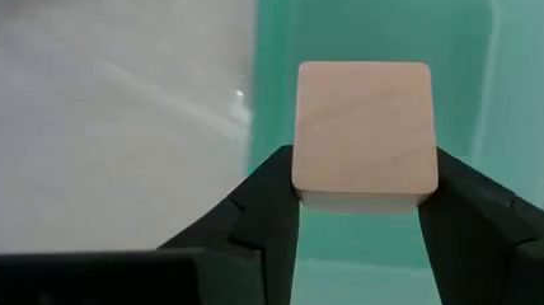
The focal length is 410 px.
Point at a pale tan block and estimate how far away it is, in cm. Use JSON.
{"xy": [365, 131], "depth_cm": 9.0}
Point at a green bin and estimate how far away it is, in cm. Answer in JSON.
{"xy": [520, 62], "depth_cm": 22.6}
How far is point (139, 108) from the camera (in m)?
0.231
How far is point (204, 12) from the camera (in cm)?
22.3
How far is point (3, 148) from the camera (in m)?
0.234
